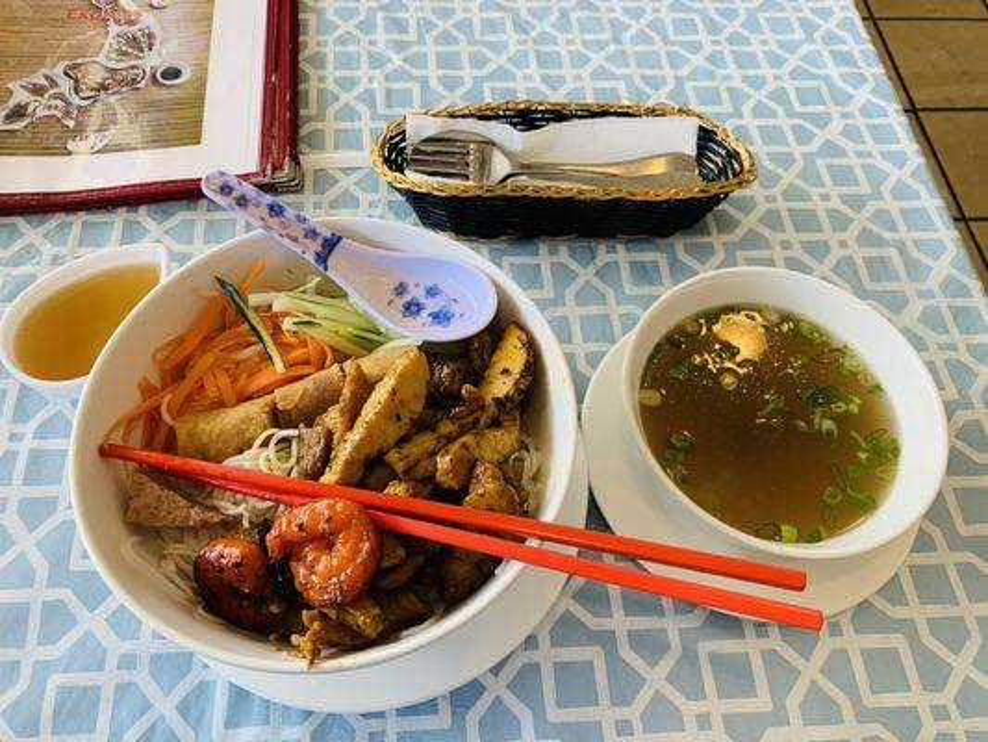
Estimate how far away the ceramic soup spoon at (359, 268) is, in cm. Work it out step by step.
Edge pixels: (201, 191), (498, 302)
Actual size across the view ≈ 14.2 cm
Apparent size = sqrt((498 - 201)^2 + (302 - 191)^2) = 317 px
Focal length ≈ 790 px
Distance from the camera = focal length * actual size / apparent size = 790 * 14.2 / 317 = 35.4 cm
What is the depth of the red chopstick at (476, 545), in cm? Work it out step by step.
Edge pixels: (202, 481), (822, 624)
Actual size across the view ≈ 20.6 cm
Apparent size = sqrt((822 - 202)^2 + (624 - 481)^2) = 636 px
Distance from the camera = focal length * actual size / apparent size = 790 * 20.6 / 636 = 25.6 cm
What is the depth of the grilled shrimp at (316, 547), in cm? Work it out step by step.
Edge pixels: (266, 548), (382, 548)
Actual size across the view ≈ 4.0 cm
Apparent size = 382 - 266 = 116 px
Distance from the camera = focal length * actual size / apparent size = 790 * 4.0 / 116 = 27.2 cm
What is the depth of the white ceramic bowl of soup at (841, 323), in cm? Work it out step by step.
Edge pixels: (626, 411), (944, 411)
Actual size across the view ≈ 14.1 cm
Apparent size = 944 - 626 = 318 px
Distance from the camera = focal length * actual size / apparent size = 790 * 14.1 / 318 = 35.0 cm
